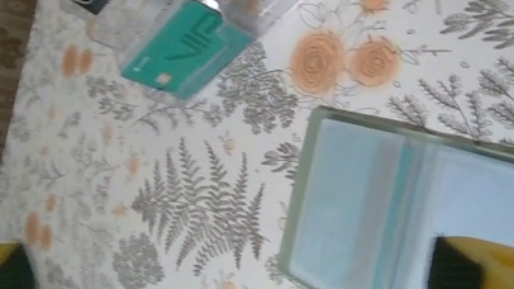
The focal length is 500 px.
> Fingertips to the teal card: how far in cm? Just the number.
27.9
